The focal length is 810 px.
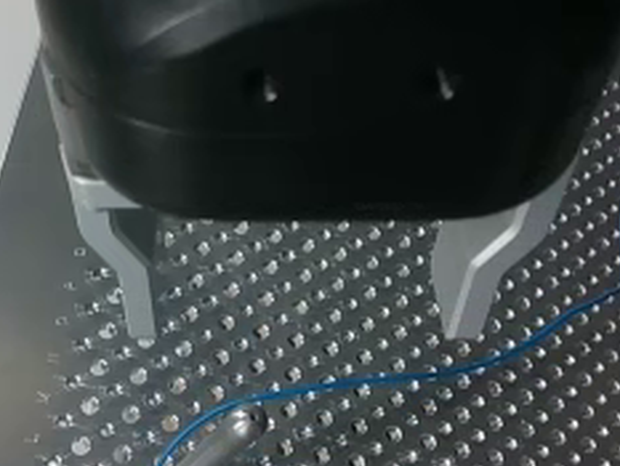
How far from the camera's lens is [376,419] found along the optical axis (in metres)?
0.430

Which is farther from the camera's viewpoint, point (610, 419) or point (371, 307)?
point (610, 419)

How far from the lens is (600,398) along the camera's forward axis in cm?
49.3

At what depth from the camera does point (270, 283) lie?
44.4cm

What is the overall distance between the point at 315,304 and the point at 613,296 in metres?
0.205

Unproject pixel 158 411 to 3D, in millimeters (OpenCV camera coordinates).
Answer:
(-74, 88, 388)

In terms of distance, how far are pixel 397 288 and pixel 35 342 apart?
0.206 metres

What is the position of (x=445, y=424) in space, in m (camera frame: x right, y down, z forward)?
(0.074, 0.105, 0.446)

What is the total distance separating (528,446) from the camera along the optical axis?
456mm

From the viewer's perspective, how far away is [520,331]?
0.494 meters

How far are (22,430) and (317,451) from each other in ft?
0.486

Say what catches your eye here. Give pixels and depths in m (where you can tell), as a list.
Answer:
- cable (411, 376)
- metal post (206, 454): 0.270 m

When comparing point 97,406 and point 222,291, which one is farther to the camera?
point 222,291

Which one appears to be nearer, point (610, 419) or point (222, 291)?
point (222, 291)

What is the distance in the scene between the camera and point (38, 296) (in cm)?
39.3

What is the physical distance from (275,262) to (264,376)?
6.9 centimetres

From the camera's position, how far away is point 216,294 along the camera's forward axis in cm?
43.0

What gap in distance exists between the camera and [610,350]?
51.0cm
